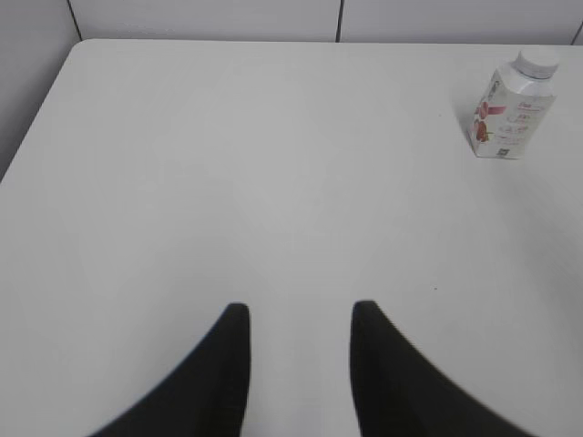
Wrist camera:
the bottle at pixel x=510, y=111 forward offset from the jaw tips along the gripper's axis: 0.35 m
pre-approach gripper alignment for the bottle at pixel x=510, y=111: 0.21 m to the right / 0.00 m up
